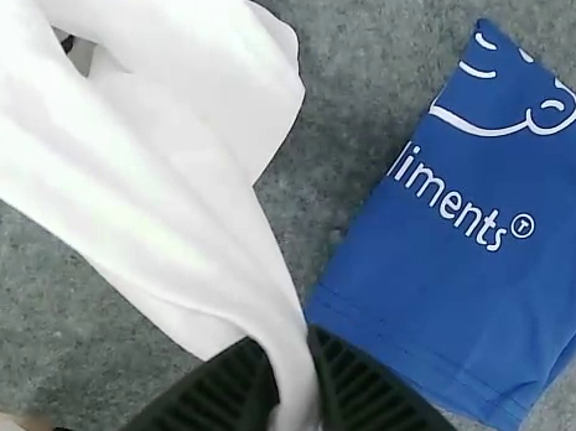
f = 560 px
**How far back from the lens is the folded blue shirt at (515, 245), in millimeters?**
roughly 275 mm

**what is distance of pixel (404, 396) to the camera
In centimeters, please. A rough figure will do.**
roughly 10 cm

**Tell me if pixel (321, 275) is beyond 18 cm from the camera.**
yes

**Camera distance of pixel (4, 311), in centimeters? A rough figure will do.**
roughly 26 cm

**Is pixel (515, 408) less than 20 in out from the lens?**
yes

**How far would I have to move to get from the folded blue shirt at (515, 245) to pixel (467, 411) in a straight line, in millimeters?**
roughly 88 mm

